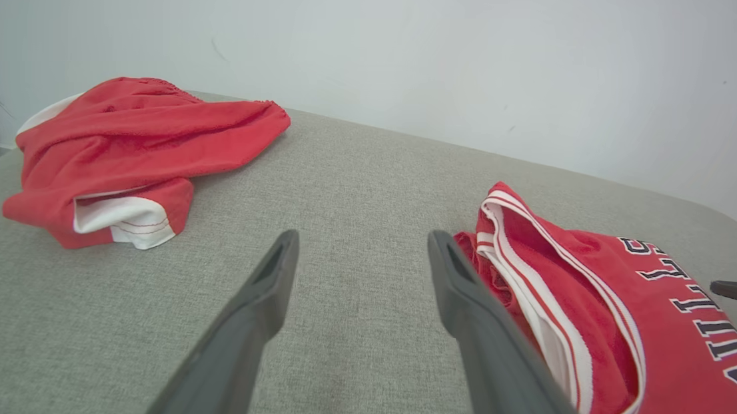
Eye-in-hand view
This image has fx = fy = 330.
Question: Which lies at the greater depth: the spot at (34, 9) or the spot at (175, 154)?
Answer: spot at (34, 9)

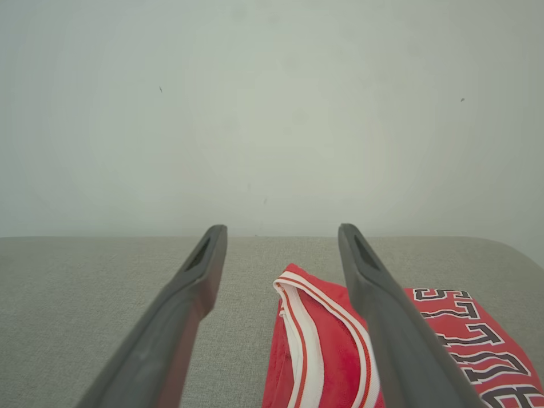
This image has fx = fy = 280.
Question: Which lies at the greater depth: the spot at (15, 27) or the spot at (538, 381)?
Answer: spot at (15, 27)

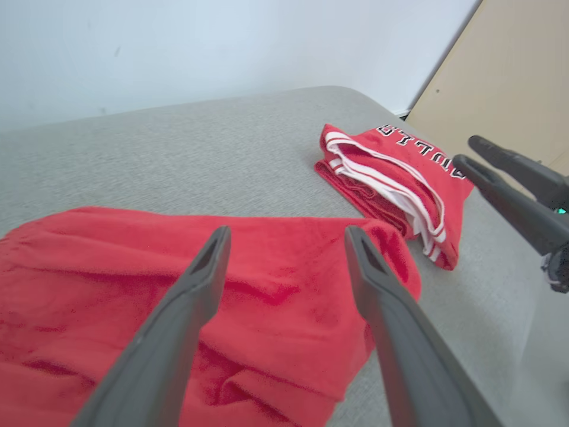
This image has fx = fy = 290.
Question: Which lies at the greater depth: the spot at (360, 167) or the spot at (151, 210)?
Answer: spot at (360, 167)

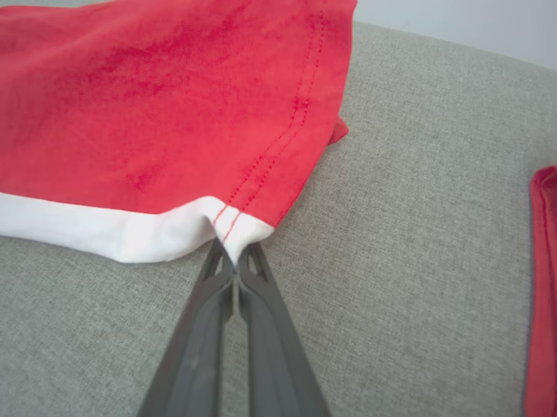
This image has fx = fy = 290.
Question: Which lies at the greater depth: the spot at (452, 236) or the spot at (163, 322)?
Answer: spot at (452, 236)

